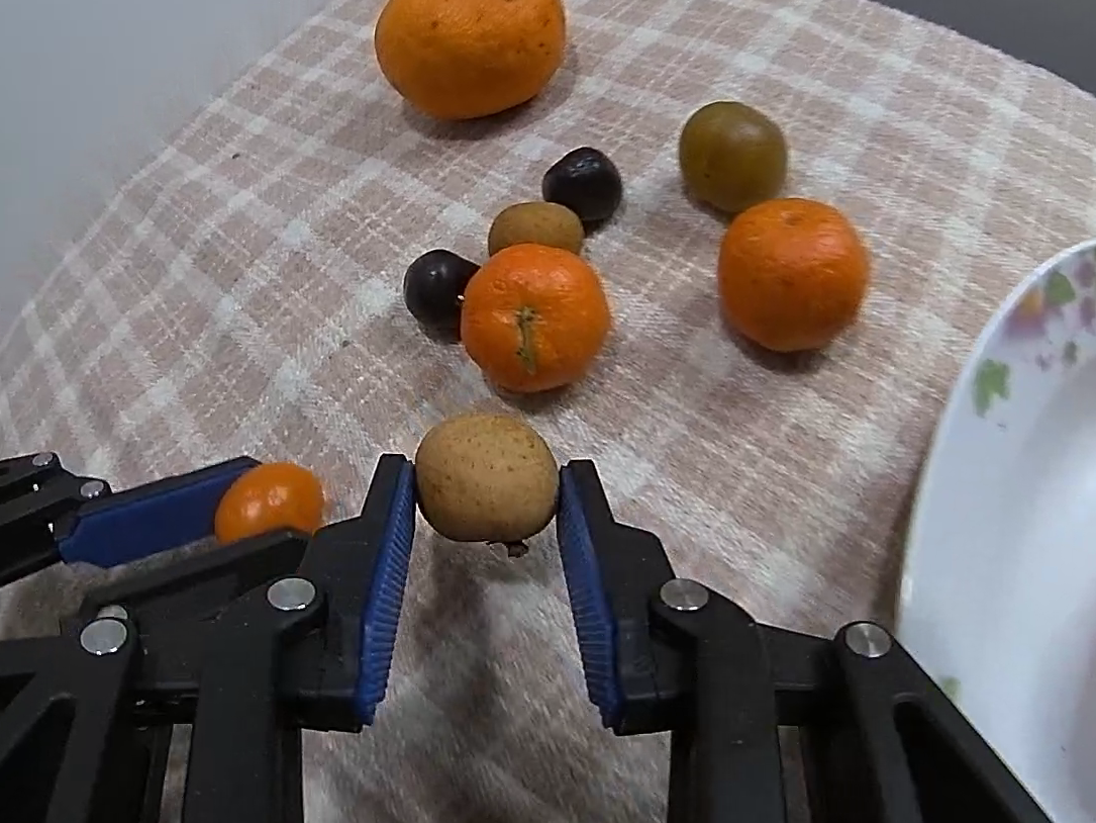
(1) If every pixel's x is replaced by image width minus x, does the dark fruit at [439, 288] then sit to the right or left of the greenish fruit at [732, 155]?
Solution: right
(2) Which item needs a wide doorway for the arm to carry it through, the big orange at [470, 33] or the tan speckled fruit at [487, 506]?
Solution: the big orange
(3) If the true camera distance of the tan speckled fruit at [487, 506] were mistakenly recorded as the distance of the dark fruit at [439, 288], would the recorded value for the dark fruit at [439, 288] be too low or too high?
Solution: too low
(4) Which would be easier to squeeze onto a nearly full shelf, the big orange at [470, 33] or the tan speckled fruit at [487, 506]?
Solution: the tan speckled fruit
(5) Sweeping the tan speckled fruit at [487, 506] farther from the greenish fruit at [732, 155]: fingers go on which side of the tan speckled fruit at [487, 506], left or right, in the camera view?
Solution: right
